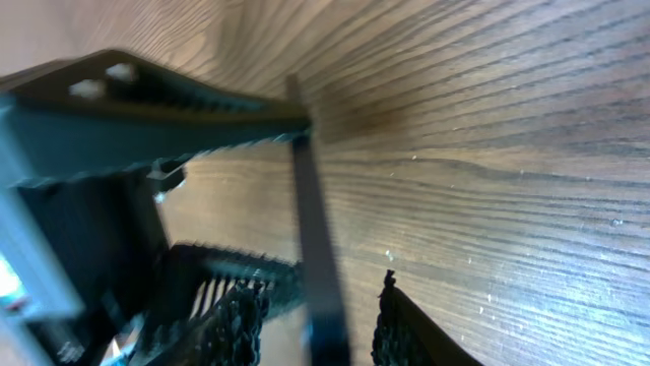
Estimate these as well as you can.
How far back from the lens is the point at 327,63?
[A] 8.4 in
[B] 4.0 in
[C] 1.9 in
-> A
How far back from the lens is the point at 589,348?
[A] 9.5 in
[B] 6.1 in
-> B
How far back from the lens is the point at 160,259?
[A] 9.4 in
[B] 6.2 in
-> B
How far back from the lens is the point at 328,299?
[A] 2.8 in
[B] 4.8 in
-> A
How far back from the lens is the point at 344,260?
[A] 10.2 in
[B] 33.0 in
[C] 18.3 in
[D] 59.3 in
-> A
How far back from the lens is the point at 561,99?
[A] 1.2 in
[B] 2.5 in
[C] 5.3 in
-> C
